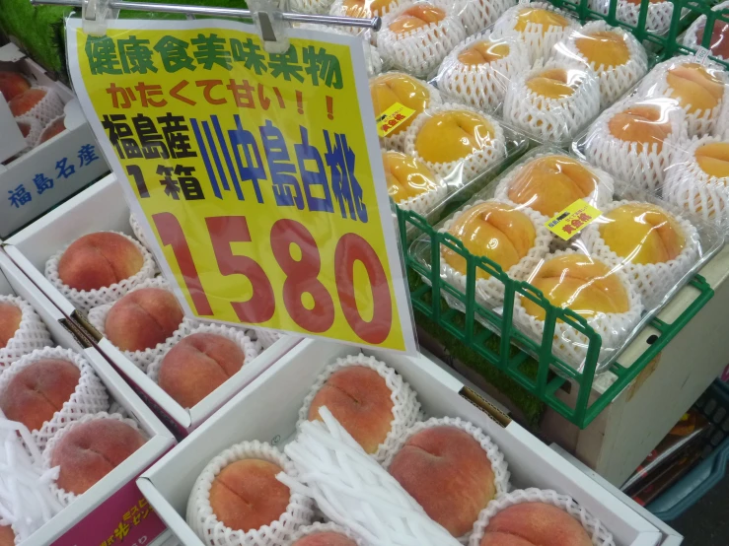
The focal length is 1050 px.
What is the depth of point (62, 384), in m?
0.890
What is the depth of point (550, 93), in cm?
98.8
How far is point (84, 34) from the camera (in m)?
0.632
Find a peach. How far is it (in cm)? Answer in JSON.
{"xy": [578, 287], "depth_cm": 81.4}
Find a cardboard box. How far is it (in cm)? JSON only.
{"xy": [433, 399], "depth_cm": 86.9}
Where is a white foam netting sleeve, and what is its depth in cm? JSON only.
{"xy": [397, 396], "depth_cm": 85.4}
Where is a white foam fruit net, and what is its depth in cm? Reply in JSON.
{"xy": [598, 322], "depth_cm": 79.3}
